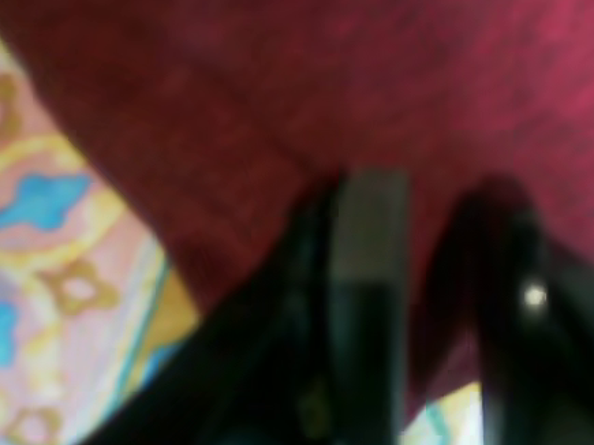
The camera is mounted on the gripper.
lens-to-pixel 116,85 distance - 17.0 cm
true distance pixel 165,284 to pixel 122,309 - 1.2 cm
pixel 213,86 depth value - 16.4 cm
camera depth of pixel 23,97 - 18.8 cm
